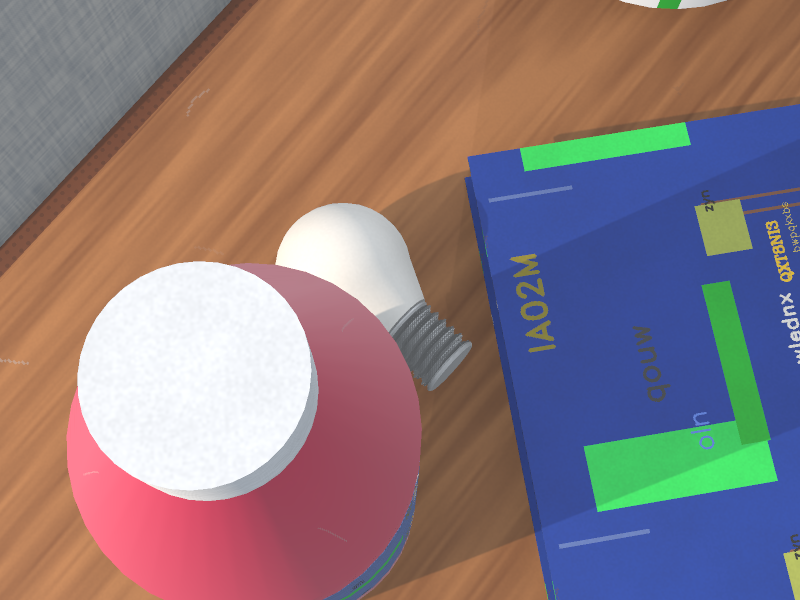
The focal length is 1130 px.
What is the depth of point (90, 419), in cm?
14.3
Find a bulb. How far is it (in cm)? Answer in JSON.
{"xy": [376, 280], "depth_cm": 27.9}
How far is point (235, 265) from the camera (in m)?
0.198
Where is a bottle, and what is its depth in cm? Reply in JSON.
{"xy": [232, 421], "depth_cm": 14.3}
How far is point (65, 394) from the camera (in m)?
0.304
